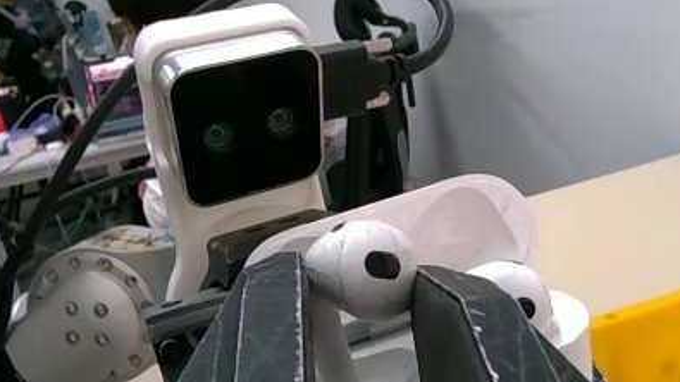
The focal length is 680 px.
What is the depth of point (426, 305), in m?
0.092
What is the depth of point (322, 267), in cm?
9.8
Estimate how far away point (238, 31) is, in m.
0.182
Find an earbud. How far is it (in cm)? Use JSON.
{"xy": [513, 274], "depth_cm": 12.2}
